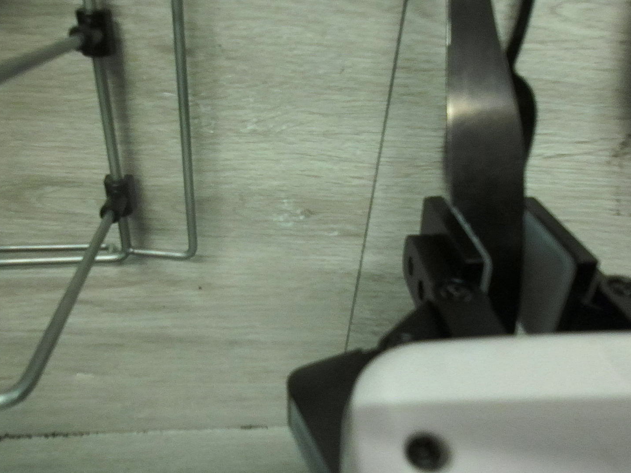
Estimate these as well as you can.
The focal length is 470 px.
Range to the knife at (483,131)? 5.5 in.
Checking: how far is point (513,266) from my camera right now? 5.8 in.
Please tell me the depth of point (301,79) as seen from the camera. 8.3 in.
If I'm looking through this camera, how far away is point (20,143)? 8.0 in.
